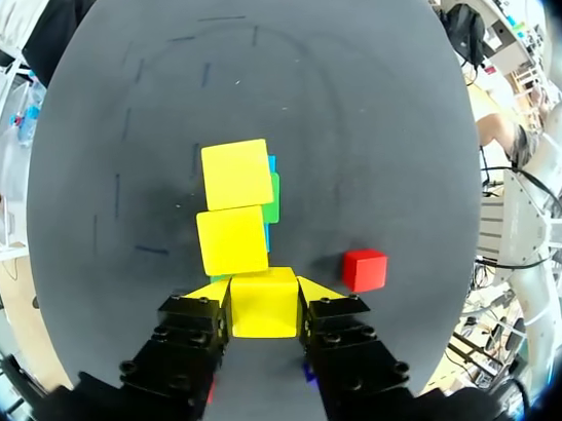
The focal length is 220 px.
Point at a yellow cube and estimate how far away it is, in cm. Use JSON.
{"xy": [236, 167], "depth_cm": 9.9}
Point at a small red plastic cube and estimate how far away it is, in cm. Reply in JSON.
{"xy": [364, 265], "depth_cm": 15.8}
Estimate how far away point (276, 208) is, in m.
0.128
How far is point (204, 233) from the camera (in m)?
0.097
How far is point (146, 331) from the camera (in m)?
0.180
